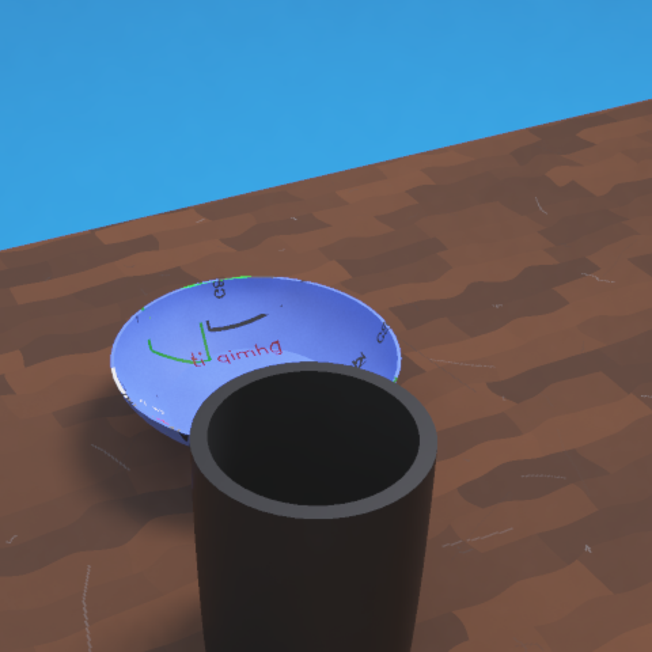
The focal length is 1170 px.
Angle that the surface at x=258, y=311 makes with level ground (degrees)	48 deg
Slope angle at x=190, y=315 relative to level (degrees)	51 deg
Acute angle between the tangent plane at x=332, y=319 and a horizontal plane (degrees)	51 deg
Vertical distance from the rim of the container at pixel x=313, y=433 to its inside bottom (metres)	0.064 metres
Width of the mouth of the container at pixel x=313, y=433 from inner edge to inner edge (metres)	0.048 metres
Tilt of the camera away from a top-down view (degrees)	56 deg
